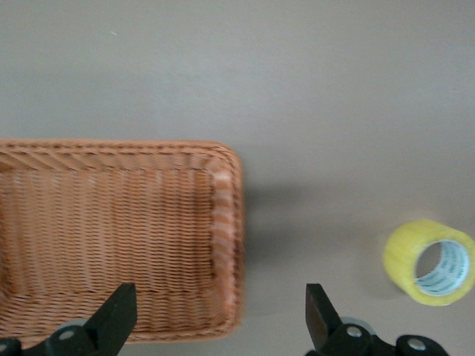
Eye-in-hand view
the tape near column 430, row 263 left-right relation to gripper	Right
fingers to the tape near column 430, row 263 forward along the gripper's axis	10 inches
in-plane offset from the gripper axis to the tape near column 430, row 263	12 inches to the right, 3 inches down
